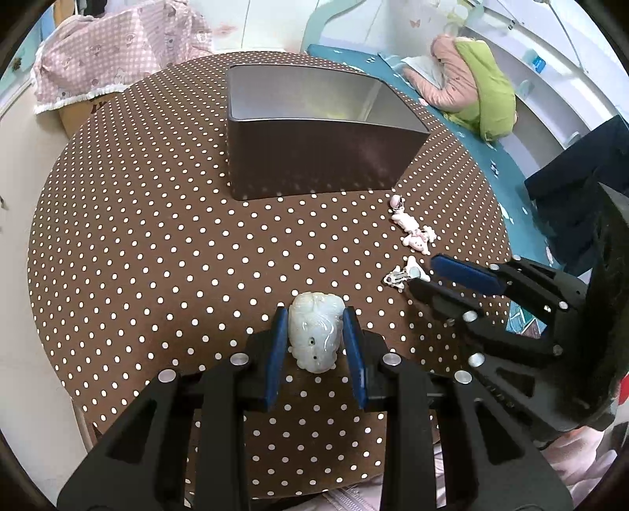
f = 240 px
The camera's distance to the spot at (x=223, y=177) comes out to 17 centimeters.
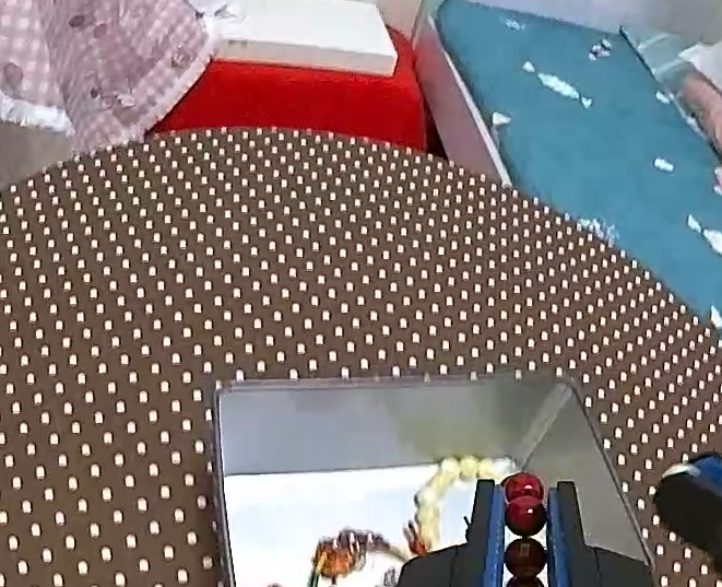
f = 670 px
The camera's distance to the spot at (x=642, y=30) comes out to 162 centimeters.
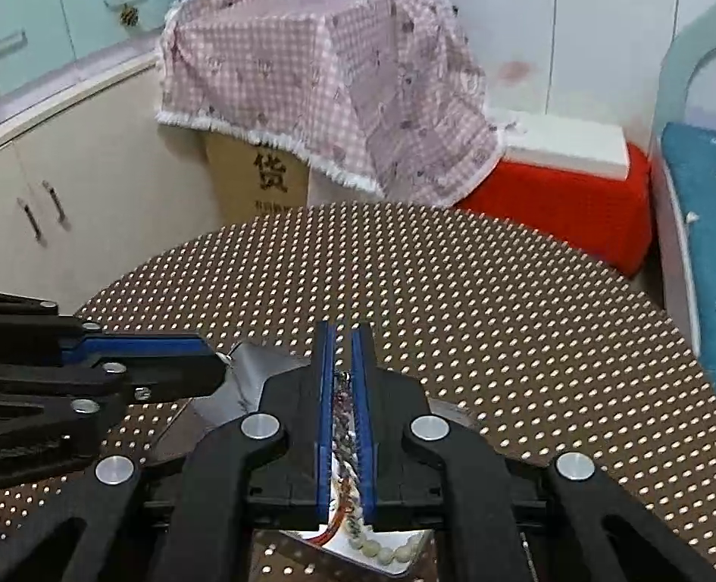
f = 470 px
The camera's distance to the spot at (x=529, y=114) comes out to 140 centimeters.
